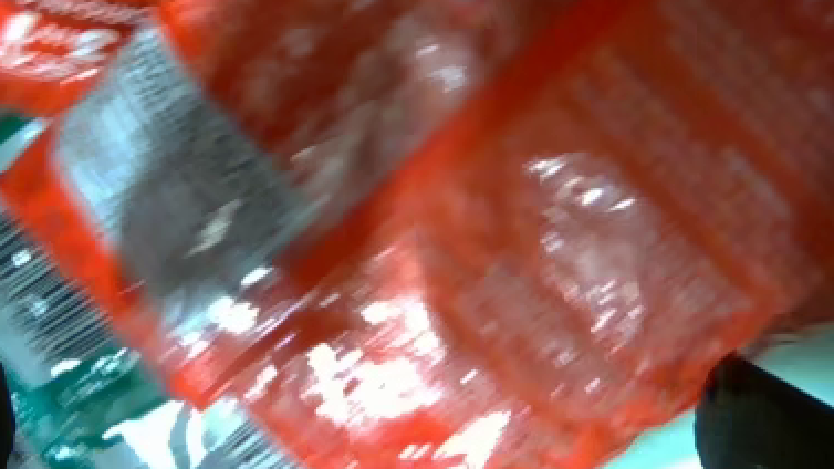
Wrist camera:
Suppose the green-and-white packet at (14, 308) and the red packet at (523, 124) switched positions. On which side of the red packet at (523, 124) would the green-and-white packet at (14, 308) then be, left or right?
a. right
b. left
Answer:
a.
Once the photo is flipped left to right, which side of the frame holds the green-and-white packet at (14, 308), left or right?
a. left
b. right
Answer:
b.
